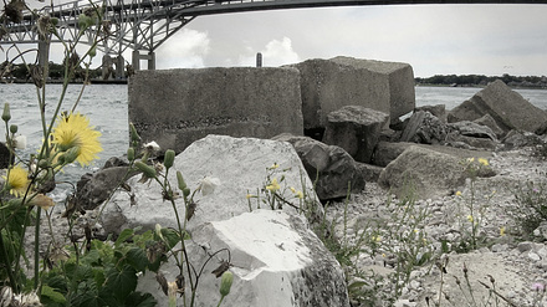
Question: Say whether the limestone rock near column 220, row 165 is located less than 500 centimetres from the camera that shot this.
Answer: yep

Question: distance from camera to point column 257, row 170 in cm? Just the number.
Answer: 210

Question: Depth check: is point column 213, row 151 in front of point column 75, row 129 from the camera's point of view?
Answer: nope

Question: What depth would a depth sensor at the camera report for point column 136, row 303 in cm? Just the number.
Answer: 120

